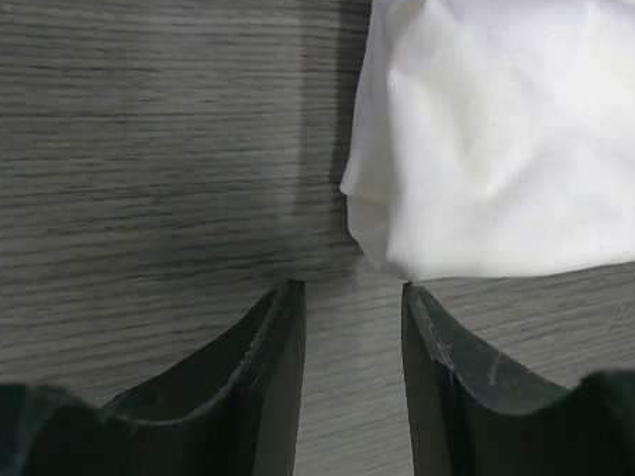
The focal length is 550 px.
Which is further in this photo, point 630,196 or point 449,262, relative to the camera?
point 630,196

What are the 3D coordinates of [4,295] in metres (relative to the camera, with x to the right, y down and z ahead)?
(-0.071, 0.013, 0.132)

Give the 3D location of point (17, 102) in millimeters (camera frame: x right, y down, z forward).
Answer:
(-65, -30, 125)

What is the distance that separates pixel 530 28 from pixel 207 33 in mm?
83

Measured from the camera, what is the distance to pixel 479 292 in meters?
0.183

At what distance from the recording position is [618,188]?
164mm

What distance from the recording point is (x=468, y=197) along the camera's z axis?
0.139m

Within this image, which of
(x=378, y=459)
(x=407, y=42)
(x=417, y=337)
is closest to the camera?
(x=417, y=337)

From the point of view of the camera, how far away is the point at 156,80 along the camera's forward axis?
0.441 ft

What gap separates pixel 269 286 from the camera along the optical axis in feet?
0.510

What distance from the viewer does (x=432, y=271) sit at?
0.141 m

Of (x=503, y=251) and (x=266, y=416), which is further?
(x=503, y=251)

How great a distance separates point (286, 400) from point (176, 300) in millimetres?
50

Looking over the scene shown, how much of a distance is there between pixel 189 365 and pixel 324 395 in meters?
0.084

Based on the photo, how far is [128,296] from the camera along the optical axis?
14.2cm

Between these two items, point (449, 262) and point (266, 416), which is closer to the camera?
point (266, 416)

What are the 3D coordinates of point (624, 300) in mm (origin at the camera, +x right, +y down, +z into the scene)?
(123, 25, 212)

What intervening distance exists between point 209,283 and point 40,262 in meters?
0.040

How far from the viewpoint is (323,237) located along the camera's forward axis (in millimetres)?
158

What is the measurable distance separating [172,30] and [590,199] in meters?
0.125

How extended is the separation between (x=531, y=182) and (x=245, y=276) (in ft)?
0.272

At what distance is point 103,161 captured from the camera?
0.439 feet

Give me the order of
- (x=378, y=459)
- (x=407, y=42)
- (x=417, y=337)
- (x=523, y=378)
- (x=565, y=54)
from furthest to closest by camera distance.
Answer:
(x=378, y=459) > (x=565, y=54) > (x=407, y=42) > (x=417, y=337) > (x=523, y=378)
